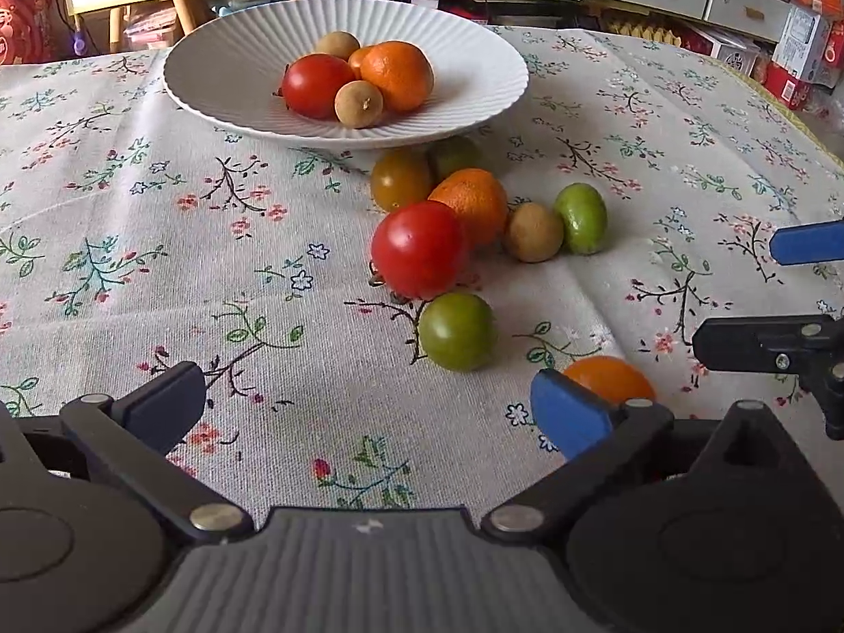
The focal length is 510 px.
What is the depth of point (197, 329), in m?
0.181
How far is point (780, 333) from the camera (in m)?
0.114
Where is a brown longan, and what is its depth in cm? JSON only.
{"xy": [532, 233], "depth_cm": 20.3}
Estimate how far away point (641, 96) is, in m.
0.353
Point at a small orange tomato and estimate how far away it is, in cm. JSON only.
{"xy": [609, 378], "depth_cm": 14.6}
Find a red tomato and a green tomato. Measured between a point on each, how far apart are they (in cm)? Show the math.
Red tomato: at (419, 250), depth ~ 17.8 cm
Green tomato: at (457, 332), depth ~ 16.3 cm
Gap across the image ~ 2.9 cm
Depth gap = 17.8 - 16.3 = 1.5 cm
Straight-line distance = sqrt(gap across the image**2 + depth gap**2) = sqrt(2.9**2 + 1.5**2) = 3.3 cm
